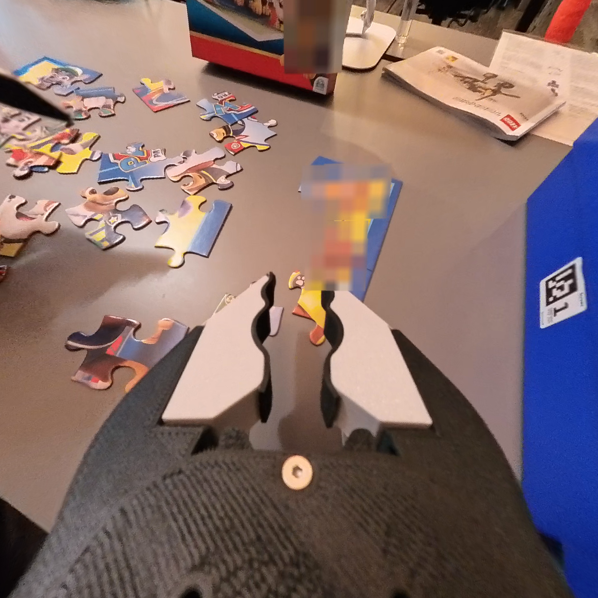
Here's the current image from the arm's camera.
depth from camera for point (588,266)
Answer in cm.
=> Around 14.6 centimeters.
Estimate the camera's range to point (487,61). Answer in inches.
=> Around 14.9 inches.
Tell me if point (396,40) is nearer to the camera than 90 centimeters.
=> Yes.
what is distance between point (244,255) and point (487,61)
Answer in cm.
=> Around 49.5 centimeters.
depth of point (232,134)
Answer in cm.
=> Around 26.7 centimeters.
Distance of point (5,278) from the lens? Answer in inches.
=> Around 7.1 inches.
